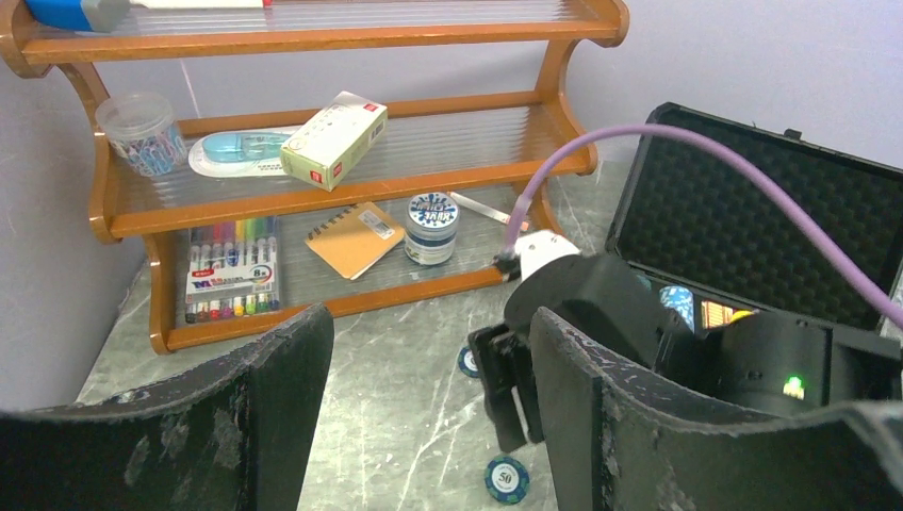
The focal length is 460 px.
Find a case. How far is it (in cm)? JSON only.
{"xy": [701, 233], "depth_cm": 57.8}
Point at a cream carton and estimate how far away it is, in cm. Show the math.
Location: (327, 146)
Edges: (312, 117), (358, 161)
Size in the image = sqrt((358 - 312)^2 + (161 - 117)^2) = 64 px
True size ≈ 6.2 cm
Depth = focal length * true size / size in the image = 460 * 6.2 / 64 = 44.6 cm
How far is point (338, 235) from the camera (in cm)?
57.8
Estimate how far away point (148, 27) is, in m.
0.349
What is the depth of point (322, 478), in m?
0.434
